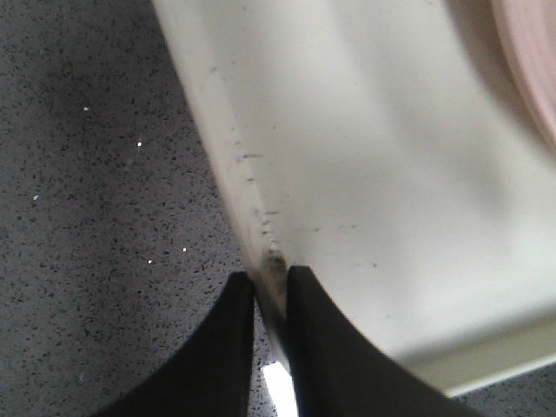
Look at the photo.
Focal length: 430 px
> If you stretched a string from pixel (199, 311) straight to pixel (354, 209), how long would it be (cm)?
Somewhere around 14.8 centimetres.
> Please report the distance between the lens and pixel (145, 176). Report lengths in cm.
About 25.0 centimetres.
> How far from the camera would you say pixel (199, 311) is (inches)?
Estimated at 9.9 inches.
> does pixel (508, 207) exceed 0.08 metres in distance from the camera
Yep.
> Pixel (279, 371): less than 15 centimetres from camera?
Nope.
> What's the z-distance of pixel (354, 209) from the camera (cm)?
13.5 centimetres from the camera.
